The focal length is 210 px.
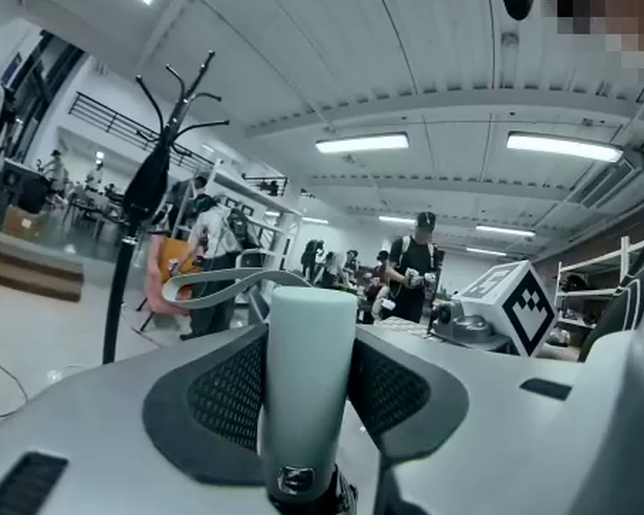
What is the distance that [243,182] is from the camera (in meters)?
2.750

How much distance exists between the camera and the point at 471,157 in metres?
2.406

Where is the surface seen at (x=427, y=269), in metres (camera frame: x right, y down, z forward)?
(1.004, 0.136, 1.991)

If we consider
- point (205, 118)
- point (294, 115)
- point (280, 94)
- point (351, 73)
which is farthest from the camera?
point (205, 118)

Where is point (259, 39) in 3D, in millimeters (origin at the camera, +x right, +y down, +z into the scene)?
(-547, -1983, 1302)

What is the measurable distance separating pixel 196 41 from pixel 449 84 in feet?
8.496

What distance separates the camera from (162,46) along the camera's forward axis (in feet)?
4.279

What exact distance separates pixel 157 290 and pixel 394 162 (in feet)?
11.689

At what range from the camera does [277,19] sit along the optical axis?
3.569ft

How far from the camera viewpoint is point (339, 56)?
1.423m

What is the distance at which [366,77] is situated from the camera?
5.323ft

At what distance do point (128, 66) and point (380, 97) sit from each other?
3180 mm

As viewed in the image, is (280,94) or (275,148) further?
(275,148)

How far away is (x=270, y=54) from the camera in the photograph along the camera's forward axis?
58.74 inches

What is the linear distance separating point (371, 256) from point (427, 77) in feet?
13.675

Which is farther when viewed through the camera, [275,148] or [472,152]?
[275,148]

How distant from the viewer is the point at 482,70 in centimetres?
115.9
